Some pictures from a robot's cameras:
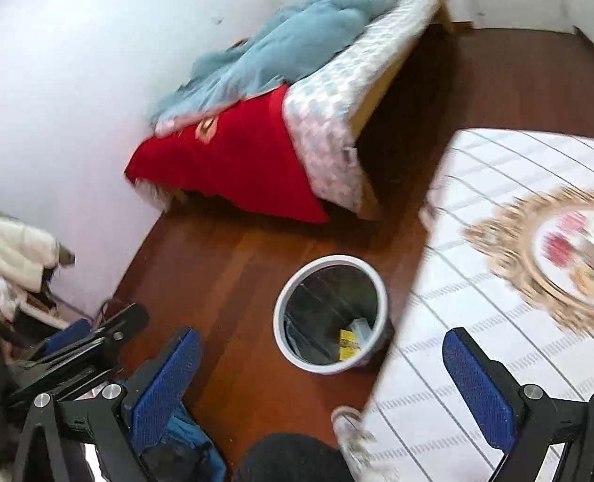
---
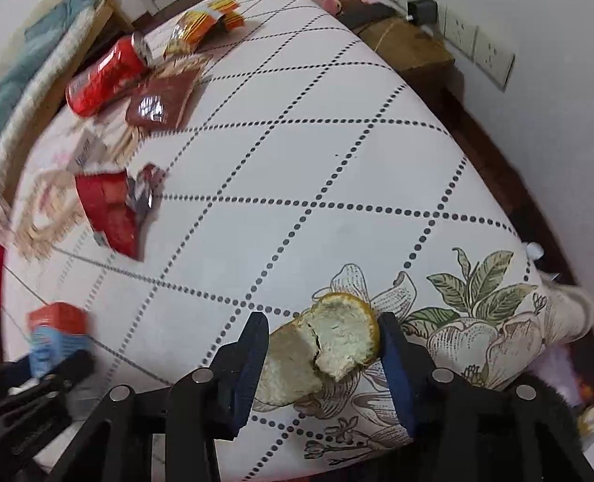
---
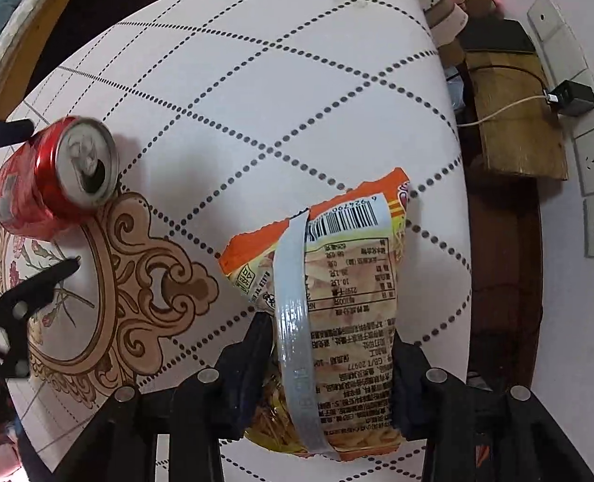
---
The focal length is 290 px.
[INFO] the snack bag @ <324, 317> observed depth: 8.5 cm.
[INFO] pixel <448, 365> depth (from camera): 12.3 cm.
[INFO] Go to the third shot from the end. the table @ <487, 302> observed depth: 26.6 cm.
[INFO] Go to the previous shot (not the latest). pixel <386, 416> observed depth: 10.5 cm.
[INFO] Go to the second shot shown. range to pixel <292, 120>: 17.2 cm.
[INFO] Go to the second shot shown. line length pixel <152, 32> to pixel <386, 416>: 55.5 cm.
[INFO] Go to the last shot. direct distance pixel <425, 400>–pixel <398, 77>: 15.0 cm.
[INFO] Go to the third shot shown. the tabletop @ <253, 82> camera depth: 15.1 cm.
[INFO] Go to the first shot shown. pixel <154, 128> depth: 146.4 cm.
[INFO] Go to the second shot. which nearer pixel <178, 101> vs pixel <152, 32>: Pixel <178, 101>.
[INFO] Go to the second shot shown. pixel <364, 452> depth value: 10.4 cm.
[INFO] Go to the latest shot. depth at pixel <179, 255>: 15.7 cm.
